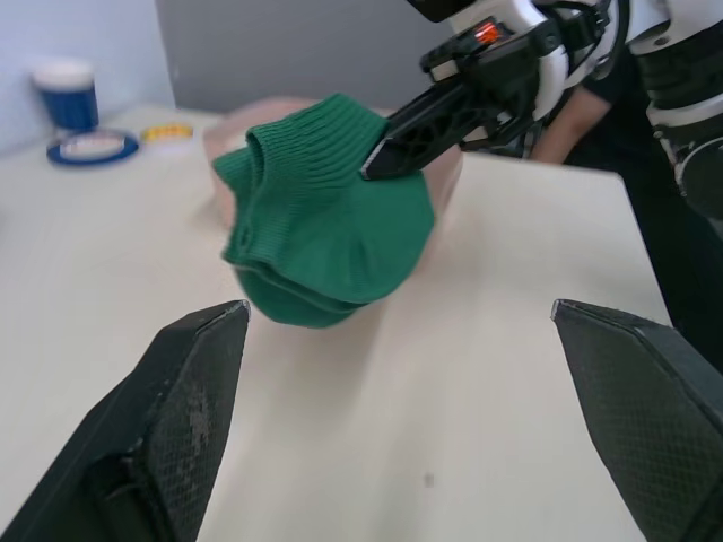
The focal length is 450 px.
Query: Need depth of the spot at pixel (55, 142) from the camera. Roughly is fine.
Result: 63 cm.
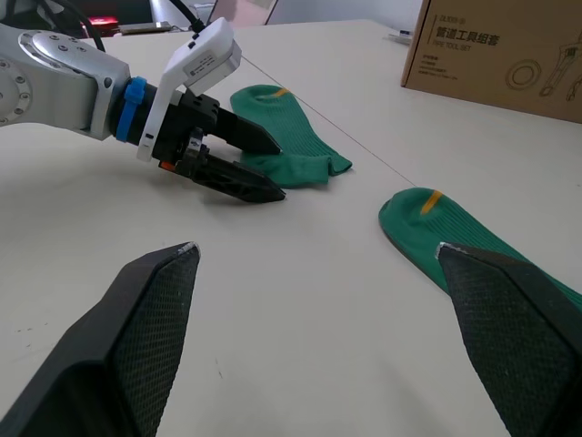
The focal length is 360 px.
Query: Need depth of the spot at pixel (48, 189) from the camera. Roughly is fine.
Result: 28 cm.
